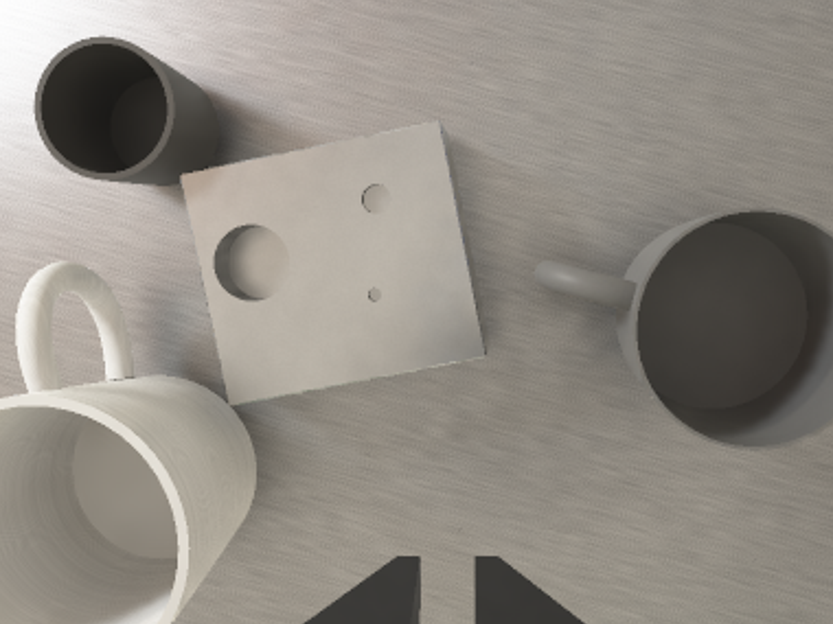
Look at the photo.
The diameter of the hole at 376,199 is 1.0 centimeters.
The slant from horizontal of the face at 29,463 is 85°.
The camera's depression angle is 83°.
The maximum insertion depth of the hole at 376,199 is 0.4 centimeters.
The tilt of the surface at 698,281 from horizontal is 0°.
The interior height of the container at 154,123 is 4.7 centimeters.
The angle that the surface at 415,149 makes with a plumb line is 90°.
